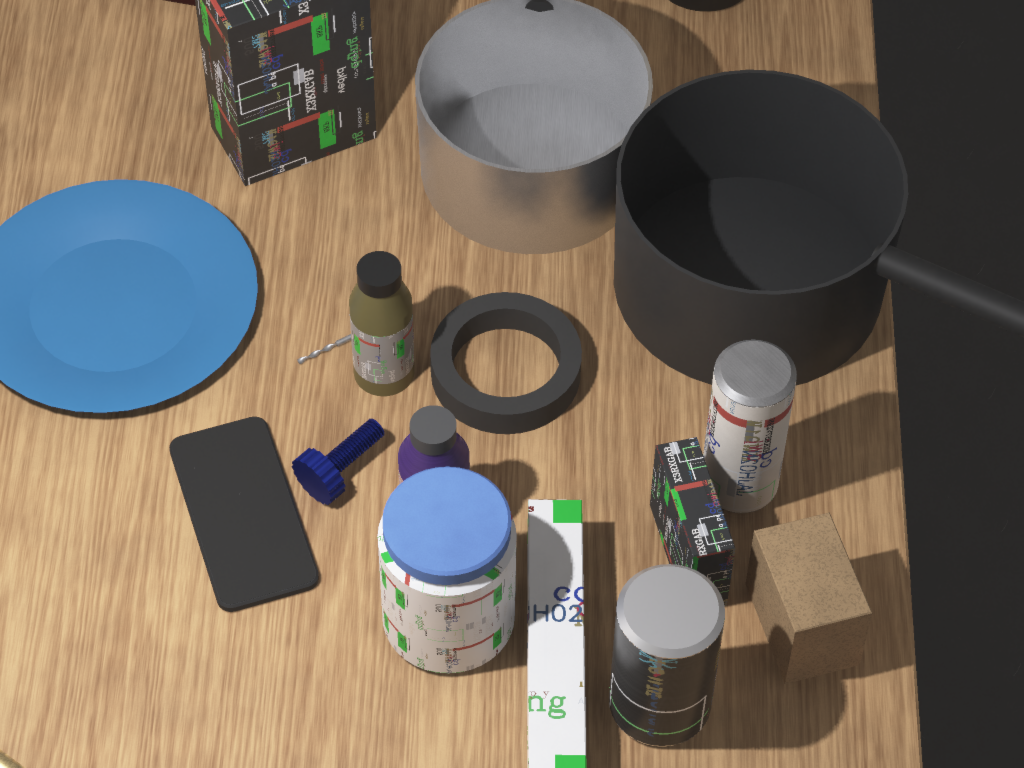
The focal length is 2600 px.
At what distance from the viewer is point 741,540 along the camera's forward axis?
1750 mm

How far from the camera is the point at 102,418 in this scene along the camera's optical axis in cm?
180.2

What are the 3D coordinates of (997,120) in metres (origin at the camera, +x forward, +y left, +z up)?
(3.074, -0.573, 0.311)

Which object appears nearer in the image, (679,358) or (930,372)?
(679,358)

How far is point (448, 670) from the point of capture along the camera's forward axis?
1.679m

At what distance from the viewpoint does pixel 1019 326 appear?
1695 mm

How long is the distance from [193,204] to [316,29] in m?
0.164

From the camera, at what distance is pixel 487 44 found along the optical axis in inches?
76.19

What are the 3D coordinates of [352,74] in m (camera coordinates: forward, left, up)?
(1.882, 0.115, 0.224)

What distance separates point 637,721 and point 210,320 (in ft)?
1.439

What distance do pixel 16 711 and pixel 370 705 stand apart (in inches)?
8.93

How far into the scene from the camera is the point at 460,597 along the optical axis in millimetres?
1606

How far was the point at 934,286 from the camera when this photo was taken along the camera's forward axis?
5.664 ft

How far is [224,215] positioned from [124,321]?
0.109m

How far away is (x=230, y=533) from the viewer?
1.739 metres

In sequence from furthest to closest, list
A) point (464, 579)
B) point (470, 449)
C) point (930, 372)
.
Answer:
1. point (930, 372)
2. point (470, 449)
3. point (464, 579)

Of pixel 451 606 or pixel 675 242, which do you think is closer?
pixel 451 606

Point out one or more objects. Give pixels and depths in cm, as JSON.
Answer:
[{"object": "can", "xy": [665, 654], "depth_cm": 156.2}, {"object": "box", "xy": [691, 513], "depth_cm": 167.4}]
